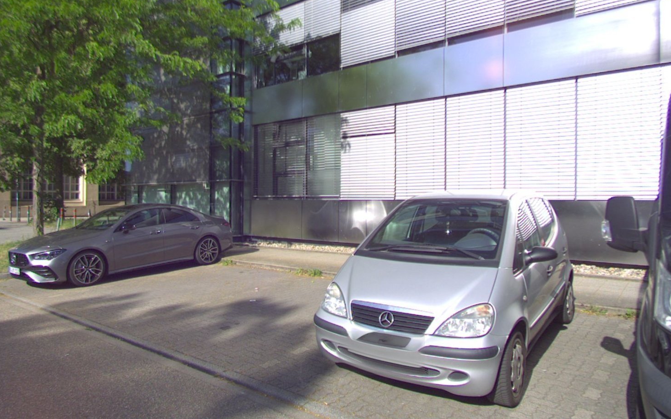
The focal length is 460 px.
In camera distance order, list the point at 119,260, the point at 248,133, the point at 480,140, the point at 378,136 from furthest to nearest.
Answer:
the point at 248,133
the point at 378,136
the point at 480,140
the point at 119,260

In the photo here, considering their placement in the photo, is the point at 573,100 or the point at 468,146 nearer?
the point at 573,100

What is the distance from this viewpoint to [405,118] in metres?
10.9

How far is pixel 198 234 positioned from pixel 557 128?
751cm

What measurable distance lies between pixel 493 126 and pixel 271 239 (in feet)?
23.0

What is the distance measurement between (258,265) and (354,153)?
3831 millimetres

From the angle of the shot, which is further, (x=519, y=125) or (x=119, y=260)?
(x=519, y=125)

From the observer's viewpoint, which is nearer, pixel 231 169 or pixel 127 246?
pixel 127 246

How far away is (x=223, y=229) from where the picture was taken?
1063 centimetres

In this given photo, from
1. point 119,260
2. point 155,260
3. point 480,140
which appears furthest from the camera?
point 480,140

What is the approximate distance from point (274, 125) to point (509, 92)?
702 centimetres

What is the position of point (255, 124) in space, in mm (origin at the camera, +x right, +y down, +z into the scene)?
(-2467, -2532, 13768)

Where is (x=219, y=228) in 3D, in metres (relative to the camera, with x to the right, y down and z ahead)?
(-2.67, 0.42, 10.30)

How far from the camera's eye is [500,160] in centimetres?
962

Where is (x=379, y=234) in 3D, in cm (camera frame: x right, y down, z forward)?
(44, 25, 475)

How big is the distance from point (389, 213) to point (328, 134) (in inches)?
318

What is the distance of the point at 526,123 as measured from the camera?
9314 millimetres

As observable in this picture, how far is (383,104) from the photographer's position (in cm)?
1107

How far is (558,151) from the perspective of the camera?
29.4 ft

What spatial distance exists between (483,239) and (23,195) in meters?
34.0

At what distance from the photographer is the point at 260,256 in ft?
35.2

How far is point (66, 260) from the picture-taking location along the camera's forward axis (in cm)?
762

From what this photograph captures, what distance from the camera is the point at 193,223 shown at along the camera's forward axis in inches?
388
